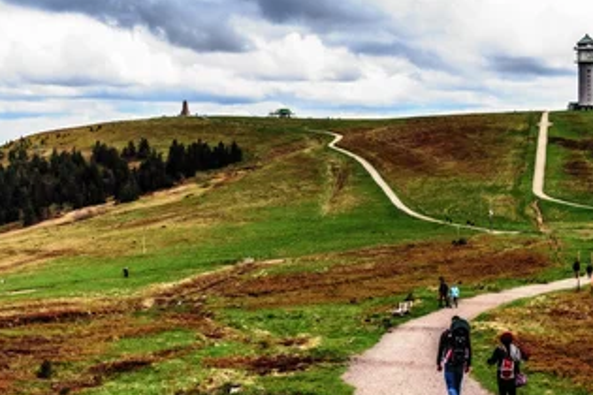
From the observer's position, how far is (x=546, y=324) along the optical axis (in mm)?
41908

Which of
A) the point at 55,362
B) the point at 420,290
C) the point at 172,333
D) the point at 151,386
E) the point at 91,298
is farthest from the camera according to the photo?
the point at 91,298

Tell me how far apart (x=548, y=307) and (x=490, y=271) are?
16.9 metres

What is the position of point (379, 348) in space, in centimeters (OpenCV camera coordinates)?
(398, 725, 3688)

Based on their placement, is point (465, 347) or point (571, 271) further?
point (571, 271)

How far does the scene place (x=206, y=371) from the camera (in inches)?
1295

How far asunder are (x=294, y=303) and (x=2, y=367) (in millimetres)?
23623

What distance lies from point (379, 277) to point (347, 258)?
14.0 m

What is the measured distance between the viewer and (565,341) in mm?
36608

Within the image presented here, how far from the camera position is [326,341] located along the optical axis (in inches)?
1549

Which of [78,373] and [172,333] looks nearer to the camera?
[78,373]

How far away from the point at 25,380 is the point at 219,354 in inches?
356

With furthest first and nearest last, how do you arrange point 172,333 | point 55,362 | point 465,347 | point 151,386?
point 172,333
point 55,362
point 151,386
point 465,347

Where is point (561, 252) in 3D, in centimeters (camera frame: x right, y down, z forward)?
(2534, 536, 7228)

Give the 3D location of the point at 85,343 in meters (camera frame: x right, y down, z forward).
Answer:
(-11.45, 7.98, 43.45)

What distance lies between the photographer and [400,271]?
6745cm

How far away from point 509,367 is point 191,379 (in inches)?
527

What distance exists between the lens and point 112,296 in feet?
223

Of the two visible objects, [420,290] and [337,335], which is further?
[420,290]

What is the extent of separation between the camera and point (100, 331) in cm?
4816

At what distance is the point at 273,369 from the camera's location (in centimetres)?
3255

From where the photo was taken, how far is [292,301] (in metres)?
56.9

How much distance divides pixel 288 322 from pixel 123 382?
1714cm
